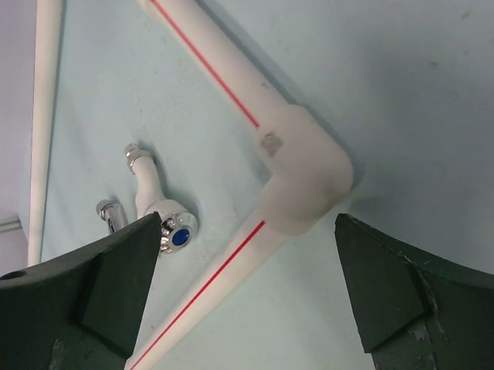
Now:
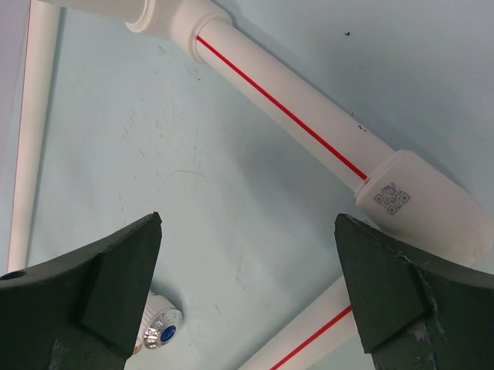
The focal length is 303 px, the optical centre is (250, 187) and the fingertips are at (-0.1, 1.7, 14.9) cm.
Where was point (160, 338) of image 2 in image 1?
[172, 240]
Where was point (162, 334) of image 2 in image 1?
[174, 236]
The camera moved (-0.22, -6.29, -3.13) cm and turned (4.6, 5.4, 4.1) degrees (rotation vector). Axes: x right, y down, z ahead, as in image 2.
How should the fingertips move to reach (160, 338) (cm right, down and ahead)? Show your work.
Same point in image 1: (172, 240)
Lens distortion: small
With the camera's turn undone = (172, 240) rotated by (-4.6, -5.4, -4.1) degrees = (144, 274)
Parallax in y = 274 − 338 = -64 px
Pixels from centre = 274 − 187 = 87 px
Depth = (focal length × move down − pixels from centre × move ahead) / parallax = (303 × (-6.29) − 87 × (-3.13)) / (-64) = (-1905.87 − (-272.31)) / (-64) = -1633.56 / (-64) = 25.5 cm
Right of the camera ≈ -7.7 cm
Down from the camera ≈ 12.8 cm
Offset = (right, down, depth) − fingertips = (-7.7, 12.8, 25.5) − (-0.1, 1.7, 14.9) = (-7.6, 11.1, 10.6) cm
Between the fingers? no
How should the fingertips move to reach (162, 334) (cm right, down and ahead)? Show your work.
Same point in image 1: (174, 236)
Lens distortion: small
With the camera's turn undone = (174, 236) rotated by (-4.6, -5.4, -4.1) degrees = (146, 270)
Parallax in y = 270 − 334 = -64 px
Pixels from centre = 270 − 187 = 83 px
Depth = (focal length × move down − pixels from centre × move ahead) / parallax = (303 × (-6.29) − 83 × (-3.13)) / (-64) = (-1905.87 − (-259.79)) / (-64) = -1646.08 / (-64) = 25.7 cm
Right of the camera ≈ -7.6 cm
Down from the camera ≈ 12.7 cm
Offset = (right, down, depth) − fingertips = (-7.6, 12.7, 25.7) − (-0.1, 1.7, 14.9) = (-7.5, 11.0, 10.8) cm
Between the fingers? no
